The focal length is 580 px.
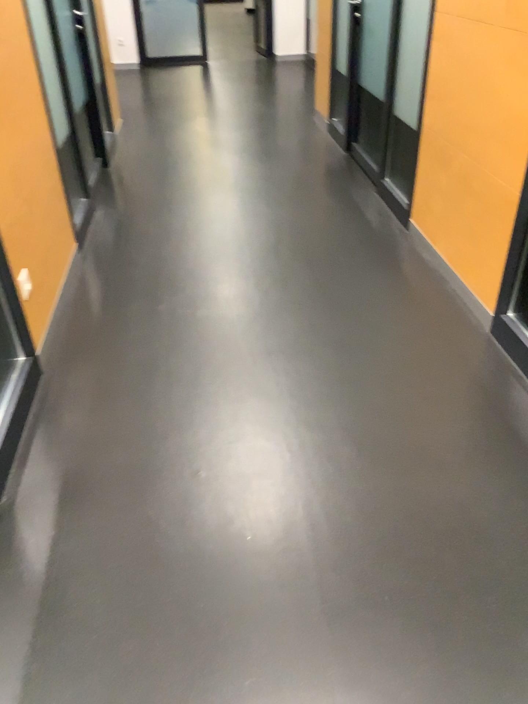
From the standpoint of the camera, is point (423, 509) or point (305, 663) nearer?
point (305, 663)

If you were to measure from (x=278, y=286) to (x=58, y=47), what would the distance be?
1996 millimetres

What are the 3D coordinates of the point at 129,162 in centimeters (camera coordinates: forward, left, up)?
(430, 98, 134)

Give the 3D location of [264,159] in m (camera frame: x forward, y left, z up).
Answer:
(4.40, -0.01, 1.39)

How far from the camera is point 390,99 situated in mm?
3727

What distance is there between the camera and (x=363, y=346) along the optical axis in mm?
2391

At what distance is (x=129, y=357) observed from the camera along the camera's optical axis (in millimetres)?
2350

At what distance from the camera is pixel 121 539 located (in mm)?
1614

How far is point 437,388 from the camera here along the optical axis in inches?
84.0

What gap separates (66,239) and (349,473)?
1.71m

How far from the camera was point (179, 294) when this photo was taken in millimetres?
2758

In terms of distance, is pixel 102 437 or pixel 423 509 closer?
pixel 423 509

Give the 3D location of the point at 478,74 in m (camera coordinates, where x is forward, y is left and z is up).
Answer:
(2.36, -0.87, 1.09)

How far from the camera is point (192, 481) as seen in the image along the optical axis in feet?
5.85

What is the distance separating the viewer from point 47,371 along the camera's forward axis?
228 centimetres

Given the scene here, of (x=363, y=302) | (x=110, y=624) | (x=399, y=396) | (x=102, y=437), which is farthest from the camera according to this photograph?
(x=363, y=302)

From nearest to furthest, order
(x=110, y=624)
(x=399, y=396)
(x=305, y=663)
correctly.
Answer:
(x=305, y=663), (x=110, y=624), (x=399, y=396)

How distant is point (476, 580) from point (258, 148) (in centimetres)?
387

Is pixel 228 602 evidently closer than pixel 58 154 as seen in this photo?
Yes

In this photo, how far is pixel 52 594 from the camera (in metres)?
1.49

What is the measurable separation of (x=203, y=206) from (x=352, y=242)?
3.27 feet

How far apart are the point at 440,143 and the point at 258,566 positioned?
2.16 meters

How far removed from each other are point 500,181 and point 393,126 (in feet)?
5.11
